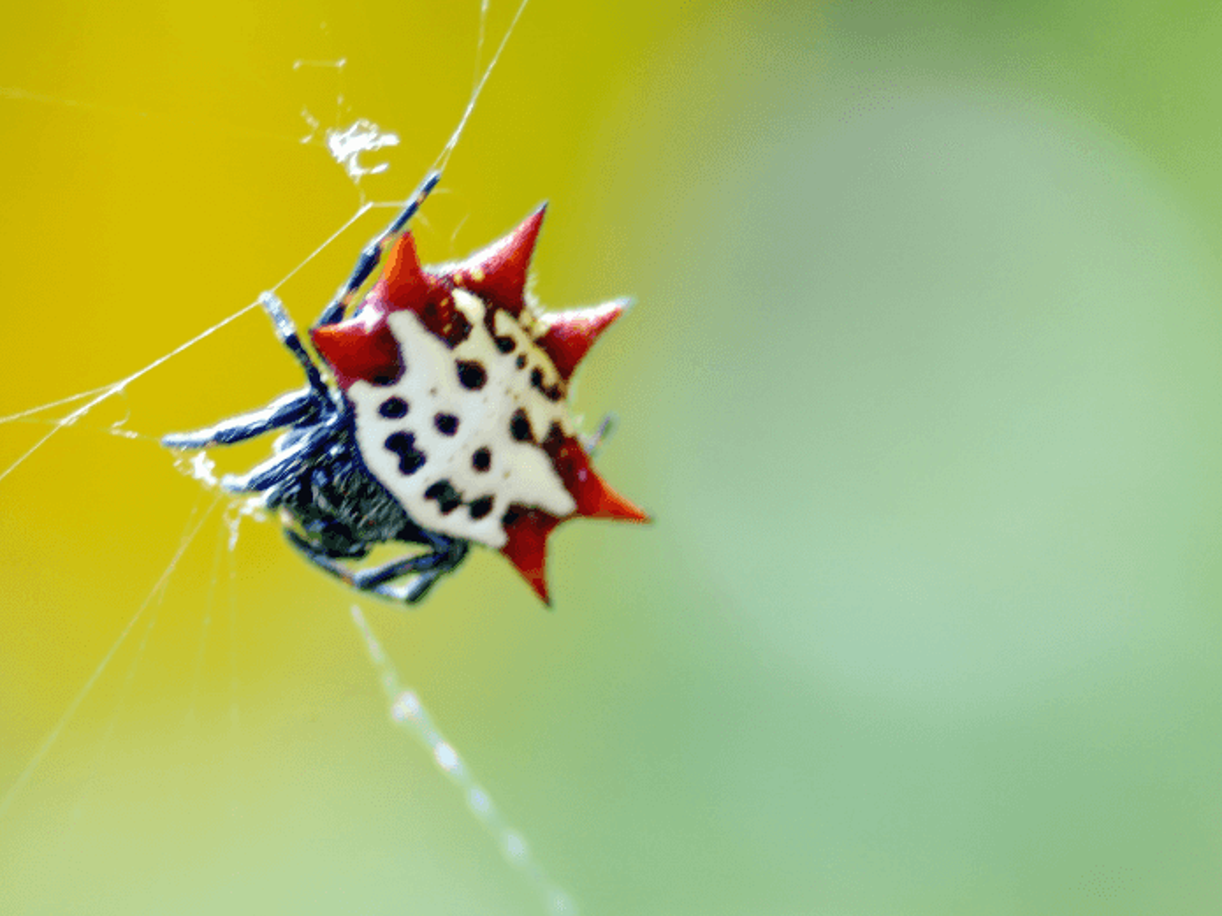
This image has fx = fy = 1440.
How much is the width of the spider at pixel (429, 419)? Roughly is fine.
11 mm.

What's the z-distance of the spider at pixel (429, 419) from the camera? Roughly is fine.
38 mm.

